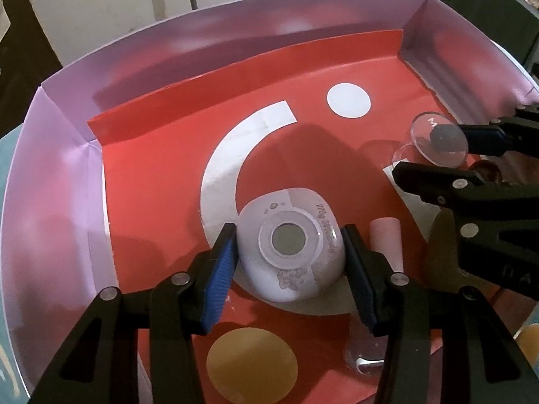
Estimate how far from the lens the lilac rounded case is. (Unit: inches) Roughly is fine.
Around 4 inches

Depth to the pink tube, please. (Unit: inches) Roughly is fine.
Around 4 inches

What's the spatial distance between the yellow disc at pixel (252,367) and the cup at pixel (439,145) (inches)? Roughly is fine.
Around 5 inches

Tell me: the cup or the yellow disc, which is nearer the camera?
The yellow disc

